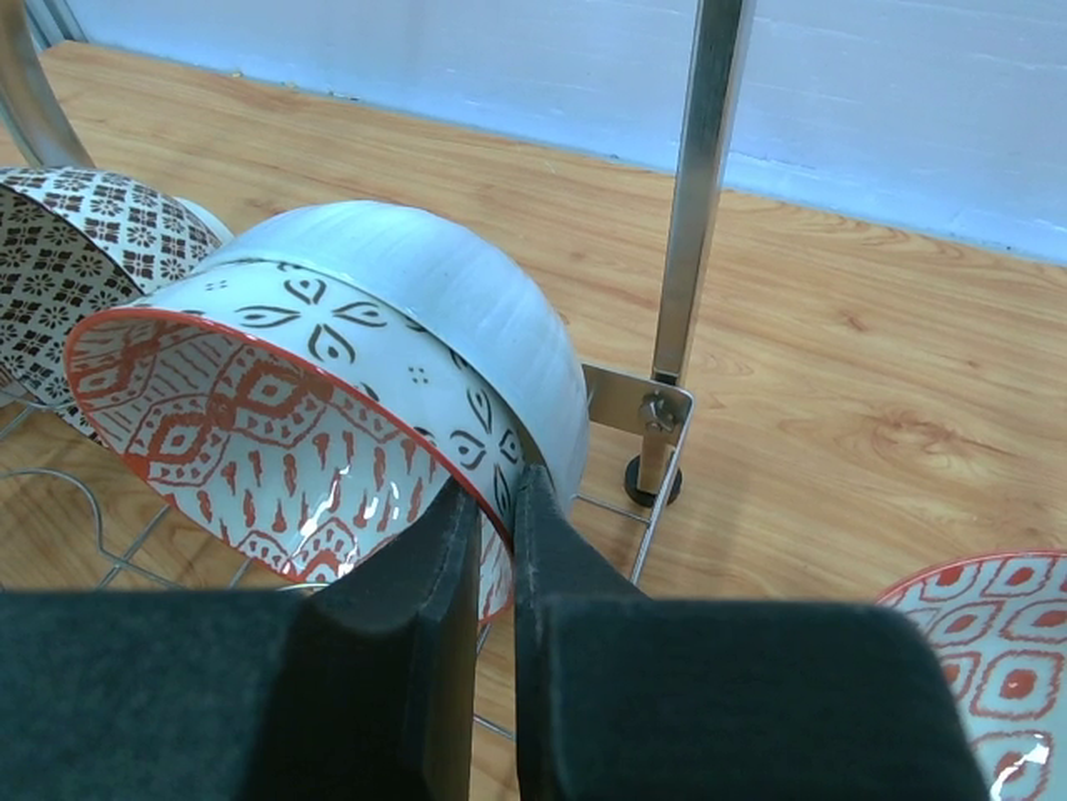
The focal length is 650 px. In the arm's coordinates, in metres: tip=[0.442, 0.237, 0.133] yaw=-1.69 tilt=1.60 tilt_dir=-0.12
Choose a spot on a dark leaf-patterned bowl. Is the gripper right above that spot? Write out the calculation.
Dark leaf-patterned bowl: at (287, 409)
Spot straight below the gripper: (500, 481)
Gap right in the image ≈ -0.062 m
Gap up in the image ≈ 0.035 m
Image right, in the arm's axes = (cos(yaw), sin(yaw)) = (cos(-1.69), sin(-1.69)) = (-0.119, -0.993)
Image up, in the arm's axes = (-sin(yaw), cos(yaw)) = (0.993, -0.119)
Move = gap right * image right + gap up * image up = -0.062 * (-0.119, -0.993) + 0.035 * (0.993, -0.119) = (0.042, 0.057) m
Target = tip + move = (0.442, 0.237) + (0.042, 0.057) = (0.484, 0.294) m
Length of the move = sqrt(0.042^2 + 0.057^2) = 0.071 m
Lined up (within 0.02 m)? 0.071 >= 0.02, so no
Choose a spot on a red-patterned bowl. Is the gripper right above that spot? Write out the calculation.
Red-patterned bowl: at (991, 613)
Spot straight below the gripper: (500, 481)
Gap right in the image ≈ 0.123 m
Gap up in the image ≈ -0.018 m
Image right, in the arm's axes = (cos(yaw), sin(yaw)) = (cos(-1.69), sin(-1.69)) = (-0.119, -0.993)
Image up, in the arm's axes = (-sin(yaw), cos(yaw)) = (0.993, -0.119)
Move = gap right * image right + gap up * image up = 0.123 * (-0.119, -0.993) + (-0.018) * (0.993, -0.119) = (-0.033, -0.120) m
Target = tip + move = (0.442, 0.237) + (-0.033, -0.120) = (0.409, 0.117) m
Length of the move = sqrt((-0.033)^2 + (-0.120)^2) = 0.124 m
Lined up (within 0.02 m)? 0.124 >= 0.02, so no
